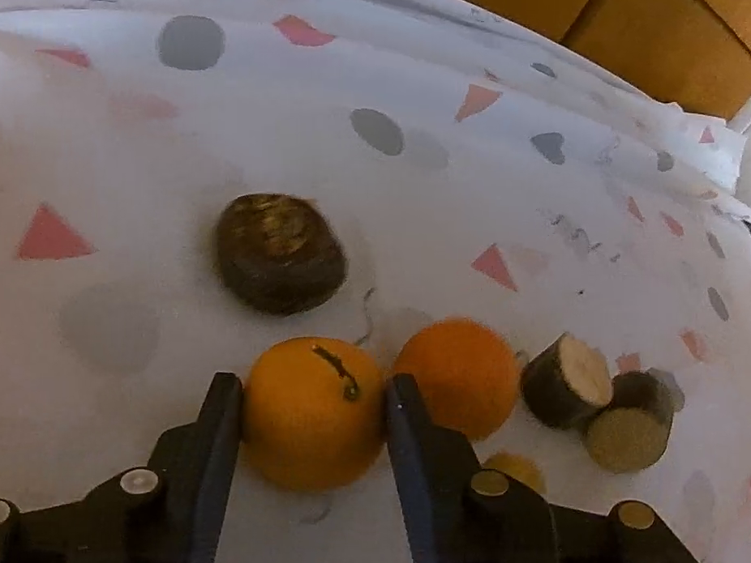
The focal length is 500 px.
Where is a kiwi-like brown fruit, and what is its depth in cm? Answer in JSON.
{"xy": [281, 258], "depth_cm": 15.0}
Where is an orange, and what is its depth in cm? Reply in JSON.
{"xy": [313, 394], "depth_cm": 11.0}
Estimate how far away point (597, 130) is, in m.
0.303
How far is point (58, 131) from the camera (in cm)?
16.9
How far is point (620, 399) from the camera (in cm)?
16.1
